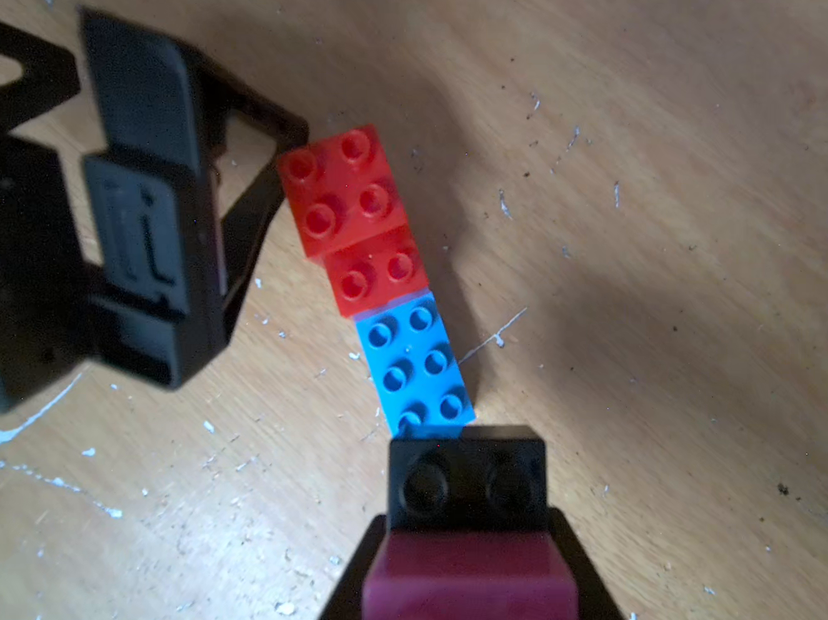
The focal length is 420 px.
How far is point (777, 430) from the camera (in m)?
0.178
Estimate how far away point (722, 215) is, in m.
0.188
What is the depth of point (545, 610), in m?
0.063
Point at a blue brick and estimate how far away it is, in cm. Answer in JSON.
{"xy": [402, 334], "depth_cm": 14.7}
